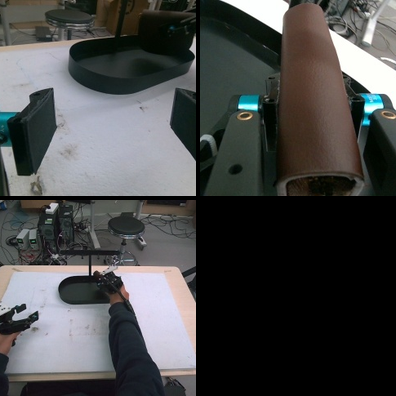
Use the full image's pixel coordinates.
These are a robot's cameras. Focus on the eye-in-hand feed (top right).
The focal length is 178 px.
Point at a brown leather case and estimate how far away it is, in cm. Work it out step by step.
Location: (317, 101)
Endpoints: (278, 99), (348, 99)
Span in the image = 348 − 278 = 70 px
Actual span ≈ 3.4 cm
Depth = focal length × actual span / span in the image = 178 × 3.4 / 70 = 8.6 cm
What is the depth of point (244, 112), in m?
0.081
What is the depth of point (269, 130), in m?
0.091
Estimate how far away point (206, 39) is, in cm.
19.8
